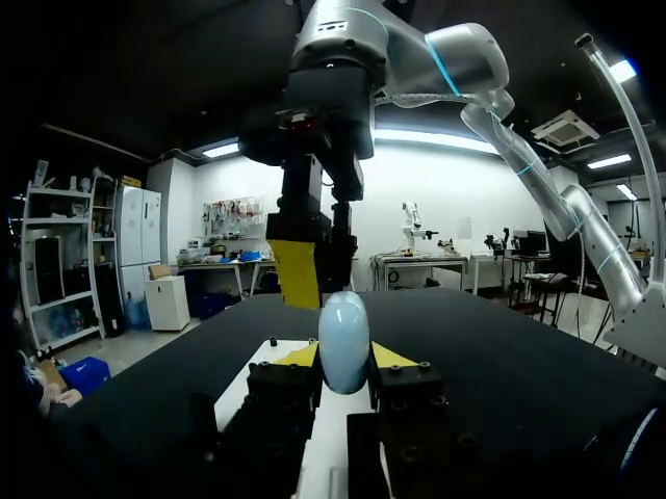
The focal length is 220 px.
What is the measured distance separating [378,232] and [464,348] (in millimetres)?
2862

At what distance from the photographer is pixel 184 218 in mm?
2922

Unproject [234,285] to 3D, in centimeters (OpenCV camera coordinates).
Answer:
(-171.1, 35.4, 298.9)

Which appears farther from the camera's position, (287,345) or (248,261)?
(248,261)

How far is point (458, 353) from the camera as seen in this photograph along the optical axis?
0.26 meters

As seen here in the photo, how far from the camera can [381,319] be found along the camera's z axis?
0.44 m

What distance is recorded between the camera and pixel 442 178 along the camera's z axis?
3053 millimetres

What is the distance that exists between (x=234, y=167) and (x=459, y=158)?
147.76 inches

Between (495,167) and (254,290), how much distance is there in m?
4.42

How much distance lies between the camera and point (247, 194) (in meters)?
3.07

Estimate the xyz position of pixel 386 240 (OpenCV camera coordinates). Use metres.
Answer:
(0.542, -0.301, 3.072)

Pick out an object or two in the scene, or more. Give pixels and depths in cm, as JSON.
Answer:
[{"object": "case", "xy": [344, 338], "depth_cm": 9.5}]

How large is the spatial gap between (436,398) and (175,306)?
107.23 inches

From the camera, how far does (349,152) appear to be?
0.459 ft

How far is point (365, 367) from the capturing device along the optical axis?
0.10m

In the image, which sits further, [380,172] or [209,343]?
[380,172]

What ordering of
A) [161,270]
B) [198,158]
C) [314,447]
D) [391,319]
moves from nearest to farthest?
[314,447]
[391,319]
[161,270]
[198,158]

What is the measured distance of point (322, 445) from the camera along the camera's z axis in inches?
4.75
